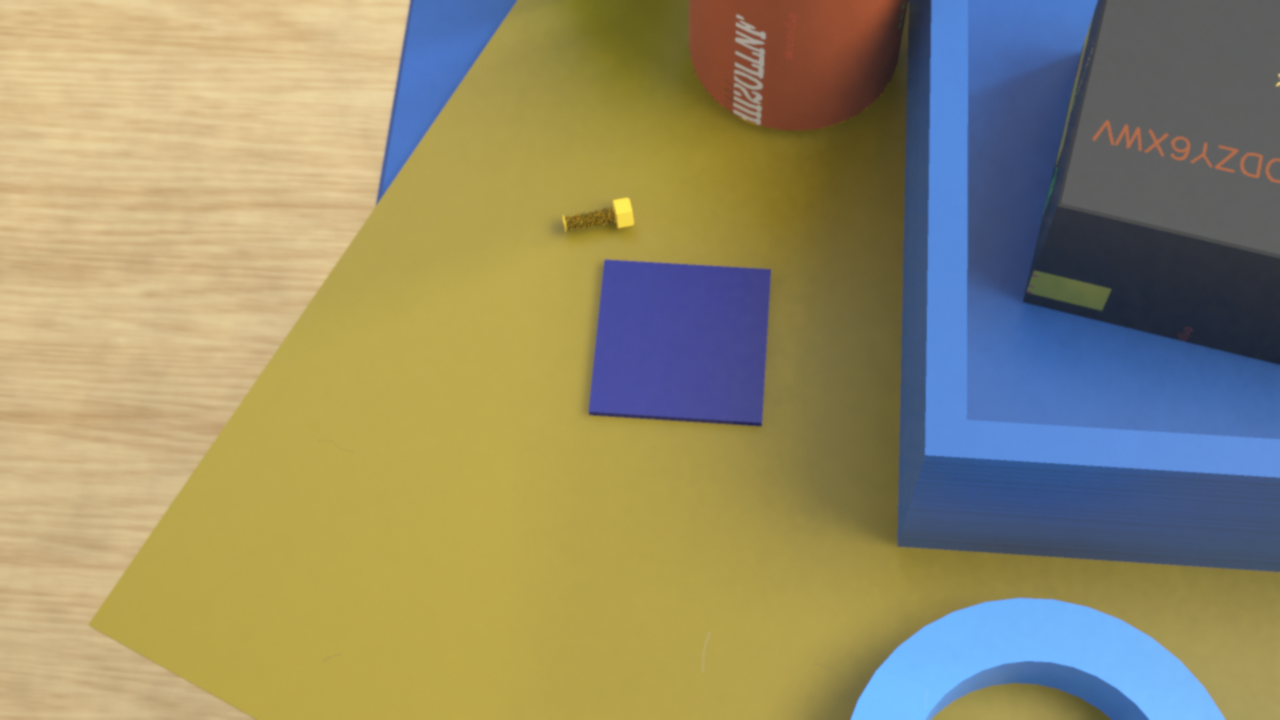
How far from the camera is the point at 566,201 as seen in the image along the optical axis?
23.94 inches

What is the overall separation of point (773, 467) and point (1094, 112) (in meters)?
0.15

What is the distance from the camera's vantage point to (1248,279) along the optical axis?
0.53 meters

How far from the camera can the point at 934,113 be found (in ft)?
1.74

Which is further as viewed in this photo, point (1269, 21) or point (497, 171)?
point (497, 171)

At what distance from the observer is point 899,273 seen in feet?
1.94

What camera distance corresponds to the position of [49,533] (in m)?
1.22

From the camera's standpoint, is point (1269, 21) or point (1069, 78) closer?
point (1269, 21)

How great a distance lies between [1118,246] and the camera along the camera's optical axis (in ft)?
1.76

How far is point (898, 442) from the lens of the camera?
567 millimetres

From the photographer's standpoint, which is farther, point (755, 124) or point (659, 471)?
point (755, 124)

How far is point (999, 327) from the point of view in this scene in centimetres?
58.0

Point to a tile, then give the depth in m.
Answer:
[681,343], 0.580 m

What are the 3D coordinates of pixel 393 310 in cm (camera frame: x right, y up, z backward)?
(-8.2, 1.6, -59.2)

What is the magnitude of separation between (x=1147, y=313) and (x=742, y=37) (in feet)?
0.51

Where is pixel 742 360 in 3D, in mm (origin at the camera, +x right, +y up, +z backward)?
(33, 0, -577)

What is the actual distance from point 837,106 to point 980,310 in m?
0.09

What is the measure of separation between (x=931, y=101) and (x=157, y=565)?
0.912 ft
